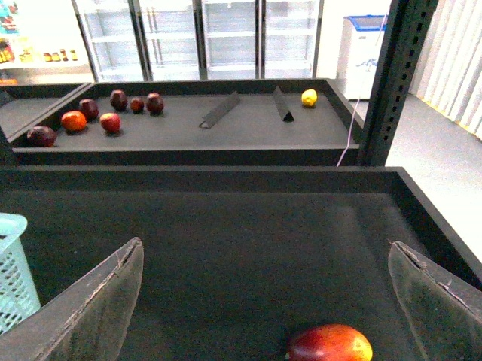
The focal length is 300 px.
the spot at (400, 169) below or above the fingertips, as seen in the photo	above
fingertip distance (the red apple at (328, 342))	36.9 cm
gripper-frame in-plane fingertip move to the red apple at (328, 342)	10.8 cm to the right, then 31.3 cm down
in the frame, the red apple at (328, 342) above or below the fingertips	below
